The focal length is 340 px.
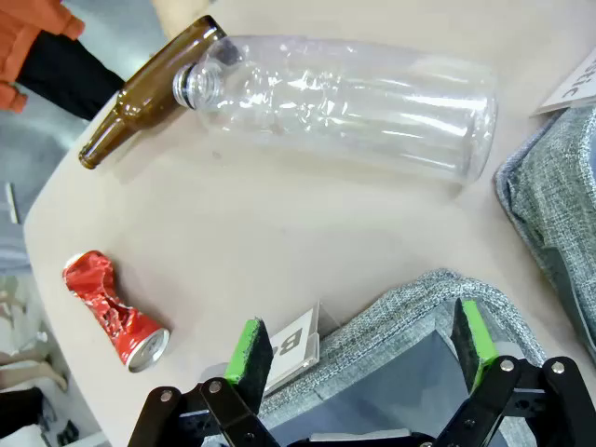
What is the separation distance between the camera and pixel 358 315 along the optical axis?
0.763 ft

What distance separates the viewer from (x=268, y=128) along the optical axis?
9.69 inches

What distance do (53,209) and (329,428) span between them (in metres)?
0.396

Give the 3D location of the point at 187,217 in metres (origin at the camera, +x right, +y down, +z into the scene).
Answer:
(-0.097, -0.010, 0.286)

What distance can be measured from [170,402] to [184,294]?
0.198m

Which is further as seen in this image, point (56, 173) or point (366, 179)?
point (56, 173)

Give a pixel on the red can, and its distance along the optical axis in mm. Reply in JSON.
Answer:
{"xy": [114, 311], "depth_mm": 253}

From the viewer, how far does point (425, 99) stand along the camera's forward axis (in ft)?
0.660

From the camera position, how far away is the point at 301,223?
257 mm

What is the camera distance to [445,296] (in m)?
0.150

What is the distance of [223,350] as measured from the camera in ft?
0.869

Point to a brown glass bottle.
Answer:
(153, 88)

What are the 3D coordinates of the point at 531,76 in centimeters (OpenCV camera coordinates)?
(19.5, -12.7, 21.5)

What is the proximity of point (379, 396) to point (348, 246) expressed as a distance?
114 millimetres

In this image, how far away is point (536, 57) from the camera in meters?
0.213

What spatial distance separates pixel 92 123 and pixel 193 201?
0.197 m

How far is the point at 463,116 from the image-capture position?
0.629 feet

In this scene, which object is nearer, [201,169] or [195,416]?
[195,416]

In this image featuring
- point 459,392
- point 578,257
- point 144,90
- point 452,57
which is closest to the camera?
point 578,257

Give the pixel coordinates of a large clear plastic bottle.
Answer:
(354, 98)
